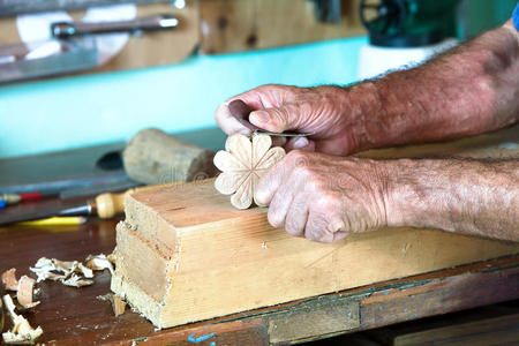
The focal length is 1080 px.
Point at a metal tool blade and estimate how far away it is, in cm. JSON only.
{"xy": [243, 120], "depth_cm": 91.7}
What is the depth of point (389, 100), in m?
1.082
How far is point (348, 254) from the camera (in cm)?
92.8
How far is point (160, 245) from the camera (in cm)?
88.2
